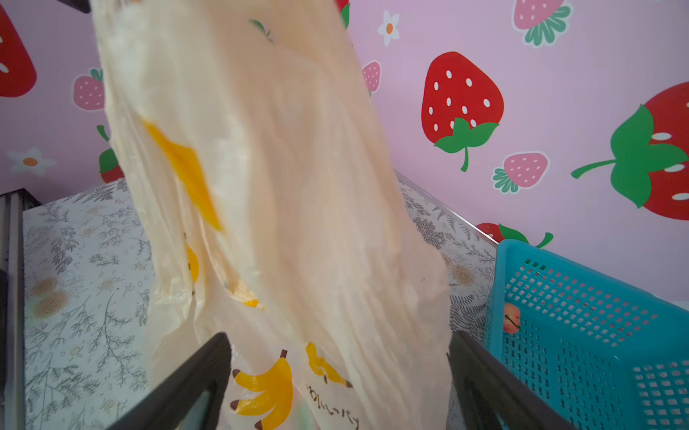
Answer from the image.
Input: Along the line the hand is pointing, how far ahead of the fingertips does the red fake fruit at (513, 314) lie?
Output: about 198 mm
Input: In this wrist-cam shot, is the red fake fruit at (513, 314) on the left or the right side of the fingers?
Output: right
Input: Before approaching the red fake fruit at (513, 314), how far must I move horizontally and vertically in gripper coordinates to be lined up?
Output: right by 269 mm, then down by 214 mm
